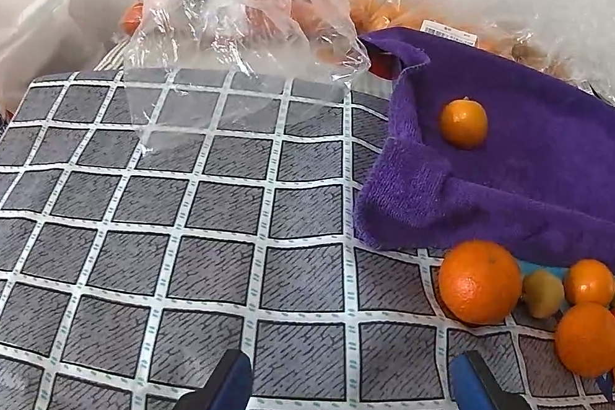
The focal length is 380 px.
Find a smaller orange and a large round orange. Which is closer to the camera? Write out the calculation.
Smaller orange: pixel (463, 124), depth: about 22.9 cm
Large round orange: pixel (480, 280), depth: about 16.2 cm
Depths: 16.2 < 22.9
Closer to the camera: large round orange
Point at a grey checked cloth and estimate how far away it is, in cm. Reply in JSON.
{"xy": [98, 277], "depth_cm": 14.9}
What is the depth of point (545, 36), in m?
0.352
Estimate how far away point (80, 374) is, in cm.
12.1
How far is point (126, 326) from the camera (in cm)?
14.0
